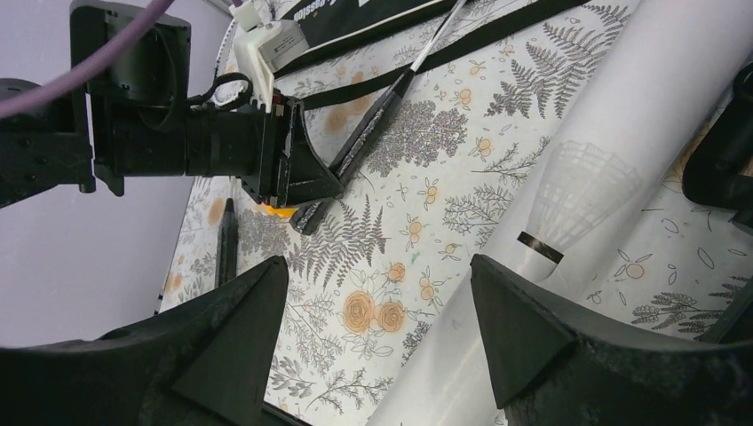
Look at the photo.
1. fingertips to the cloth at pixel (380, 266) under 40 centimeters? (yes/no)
yes
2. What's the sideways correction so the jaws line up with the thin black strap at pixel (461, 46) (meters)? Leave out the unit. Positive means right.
0.079
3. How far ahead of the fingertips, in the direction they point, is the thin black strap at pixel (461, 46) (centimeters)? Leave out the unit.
28.3
